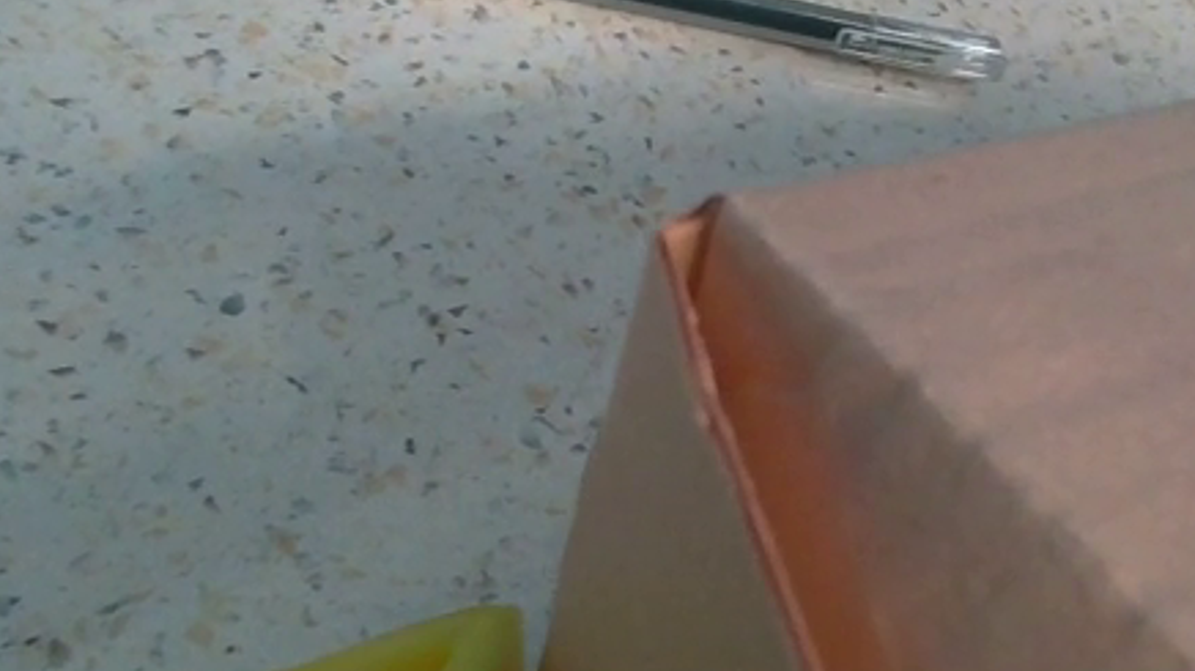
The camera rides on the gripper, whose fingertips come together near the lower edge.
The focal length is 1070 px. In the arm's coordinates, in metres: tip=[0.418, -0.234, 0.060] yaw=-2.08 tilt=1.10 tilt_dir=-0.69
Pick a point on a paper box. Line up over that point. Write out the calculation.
Paper box: pixel (1045, 521)
Spot straight below the gripper: (647, 664)
Gap right in the picture ≈ 0.004 m
Gap up in the picture ≈ -0.003 m
Picture right, in the arm's axes = (cos(yaw), sin(yaw)) = (cos(-2.08), sin(-2.08)) = (-0.487, -0.873)
Picture up, in the arm's axes = (-sin(yaw), cos(yaw)) = (0.873, -0.487)
Move = gap right × picture right + gap up × picture up = 0.004 × (-0.487, -0.873) + (-0.003) × (0.873, -0.487) = (-0.005, -0.002) m
Target = tip + move = (0.418, -0.234) + (-0.005, -0.002) = (0.413, -0.236) m
Distance to move = √((-0.005)² + (-0.002)²) = 0.005 m
Lined up to begin with (within 0.02 m)? 0.005 < 0.02, so yes
